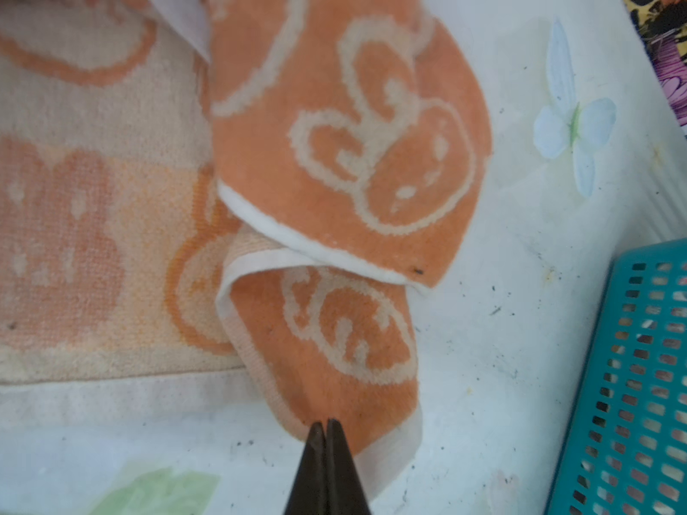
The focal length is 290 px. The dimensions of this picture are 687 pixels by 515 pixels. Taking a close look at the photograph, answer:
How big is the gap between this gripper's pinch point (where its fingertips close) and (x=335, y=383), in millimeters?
20

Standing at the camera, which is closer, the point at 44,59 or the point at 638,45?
the point at 44,59

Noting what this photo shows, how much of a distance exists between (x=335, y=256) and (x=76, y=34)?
0.102 meters

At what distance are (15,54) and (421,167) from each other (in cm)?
12.3

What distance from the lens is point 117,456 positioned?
3.66 inches

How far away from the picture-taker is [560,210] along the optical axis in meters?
0.223

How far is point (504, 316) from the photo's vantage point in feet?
0.642

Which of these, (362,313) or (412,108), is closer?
(412,108)

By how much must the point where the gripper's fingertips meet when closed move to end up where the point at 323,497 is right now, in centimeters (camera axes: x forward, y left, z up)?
(-3.0, -0.3, 0.6)

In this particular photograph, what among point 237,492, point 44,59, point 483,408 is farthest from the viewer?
point 483,408

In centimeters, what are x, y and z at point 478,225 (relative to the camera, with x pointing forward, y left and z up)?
(18.0, -8.0, 1.7)

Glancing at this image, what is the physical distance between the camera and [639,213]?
0.942 feet

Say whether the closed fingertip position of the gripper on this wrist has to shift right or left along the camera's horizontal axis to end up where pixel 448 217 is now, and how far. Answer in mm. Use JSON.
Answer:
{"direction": "right", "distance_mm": 44}

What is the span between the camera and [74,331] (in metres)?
0.087

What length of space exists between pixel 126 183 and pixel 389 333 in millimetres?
108

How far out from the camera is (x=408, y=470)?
0.524 feet

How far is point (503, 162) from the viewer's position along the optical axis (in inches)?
7.43

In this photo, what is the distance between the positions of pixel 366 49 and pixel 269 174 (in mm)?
42

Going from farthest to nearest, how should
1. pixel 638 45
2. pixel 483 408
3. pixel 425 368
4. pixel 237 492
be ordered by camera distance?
pixel 638 45
pixel 483 408
pixel 425 368
pixel 237 492

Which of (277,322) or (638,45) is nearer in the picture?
(277,322)

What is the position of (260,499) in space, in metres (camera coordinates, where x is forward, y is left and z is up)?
(0.118, 0.036, -0.098)

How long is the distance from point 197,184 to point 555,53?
0.803 feet

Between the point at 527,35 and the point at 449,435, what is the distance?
0.237m

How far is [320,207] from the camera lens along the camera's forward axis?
0.290 feet

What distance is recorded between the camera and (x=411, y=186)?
0.096 meters

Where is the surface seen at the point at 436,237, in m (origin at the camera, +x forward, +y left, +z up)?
(0.108, -0.033, 0.006)

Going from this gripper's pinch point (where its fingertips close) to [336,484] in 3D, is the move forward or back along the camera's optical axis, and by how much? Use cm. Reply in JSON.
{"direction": "back", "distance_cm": 2.8}
